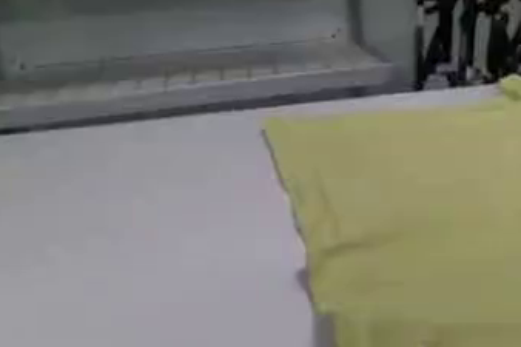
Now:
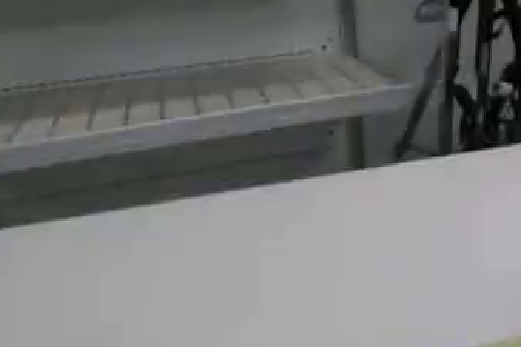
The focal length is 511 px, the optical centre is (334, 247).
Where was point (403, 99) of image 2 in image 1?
[388, 75]
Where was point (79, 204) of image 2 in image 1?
hidden
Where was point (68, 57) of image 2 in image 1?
[125, 39]
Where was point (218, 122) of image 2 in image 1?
[237, 88]
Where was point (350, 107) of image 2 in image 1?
[345, 79]
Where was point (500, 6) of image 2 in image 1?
[482, 3]
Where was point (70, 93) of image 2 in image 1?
[125, 66]
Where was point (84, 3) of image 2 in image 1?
out of view
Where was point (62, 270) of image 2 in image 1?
[116, 143]
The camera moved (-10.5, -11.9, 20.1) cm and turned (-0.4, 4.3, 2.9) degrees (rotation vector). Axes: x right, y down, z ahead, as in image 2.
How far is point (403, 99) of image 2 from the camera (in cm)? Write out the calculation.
Match in image 1: (388, 75)
Lens distortion: small
Without the rotation = (388, 75) rotated by (0.4, -4.3, -2.9) degrees = (341, 70)
Shift in x = 341 − 403 = -62 px
Pixels from centre = 341 − 334 = 7 px
Depth = (focal length × move right − pixels from centre × move ahead) / shift = (511 × (-10.5) − 7 × 20.1) / (-62) = (-5365.5 − 140.7) / (-62) = -5506.2 / (-62) = 88.8 cm
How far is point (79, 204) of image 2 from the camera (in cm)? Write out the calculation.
Match in image 1: hidden, so can't triangulate
Depth ≈ 113.7 cm
